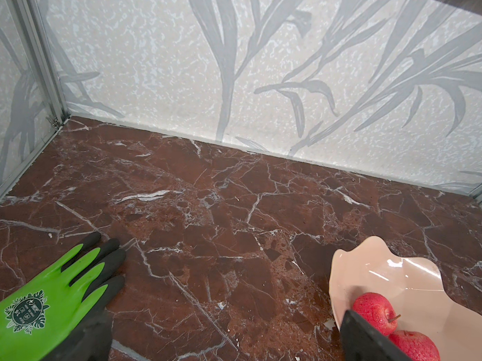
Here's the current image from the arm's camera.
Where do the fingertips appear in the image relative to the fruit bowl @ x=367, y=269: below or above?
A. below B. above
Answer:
A
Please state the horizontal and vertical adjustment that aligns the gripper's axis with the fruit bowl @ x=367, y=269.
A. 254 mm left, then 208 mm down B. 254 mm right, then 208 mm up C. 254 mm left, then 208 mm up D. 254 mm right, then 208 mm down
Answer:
D
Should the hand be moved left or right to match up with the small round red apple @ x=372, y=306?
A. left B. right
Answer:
B
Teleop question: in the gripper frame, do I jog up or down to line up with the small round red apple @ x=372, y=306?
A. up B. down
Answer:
B
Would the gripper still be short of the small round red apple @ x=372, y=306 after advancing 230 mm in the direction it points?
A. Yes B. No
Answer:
B
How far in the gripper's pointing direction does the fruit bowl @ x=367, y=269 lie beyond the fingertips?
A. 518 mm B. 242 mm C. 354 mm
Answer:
B
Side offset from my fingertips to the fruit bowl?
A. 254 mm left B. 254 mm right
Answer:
B
